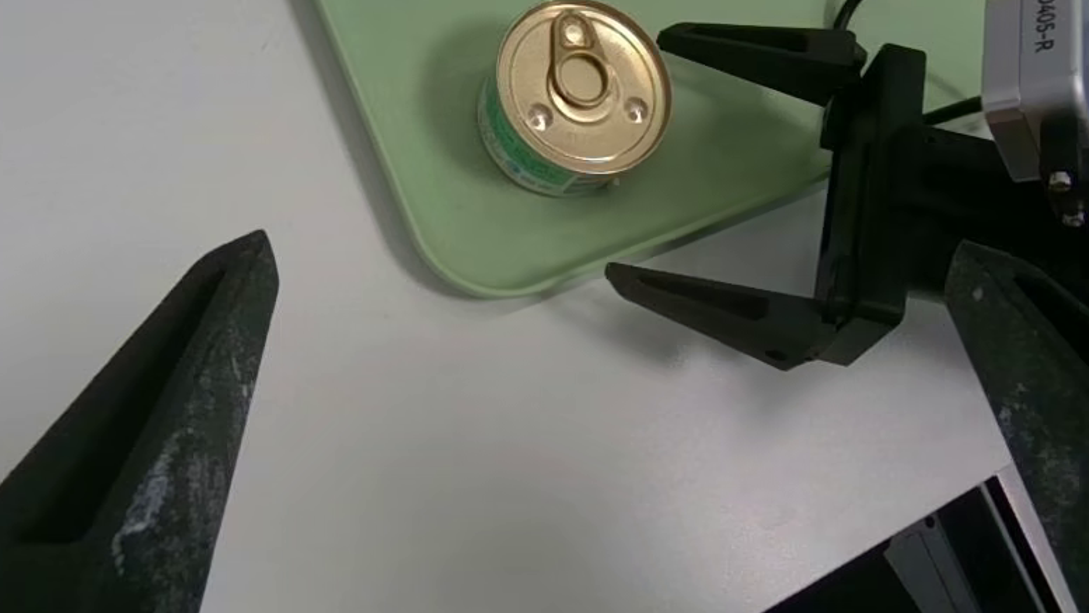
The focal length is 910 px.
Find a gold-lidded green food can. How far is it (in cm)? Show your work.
Location: (575, 98)
Edge pixels: (539, 192), (615, 9)
Size in pixels = sqrt((615 - 539)**2 + (192 - 9)**2) = 198 px
Real size ~ 7.1 cm
Depth = focal length * real size / size in pixels = 910 * 7.1 / 198 = 32.6 cm
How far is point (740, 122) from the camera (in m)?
0.37
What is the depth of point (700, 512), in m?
0.34
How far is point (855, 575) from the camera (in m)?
0.44
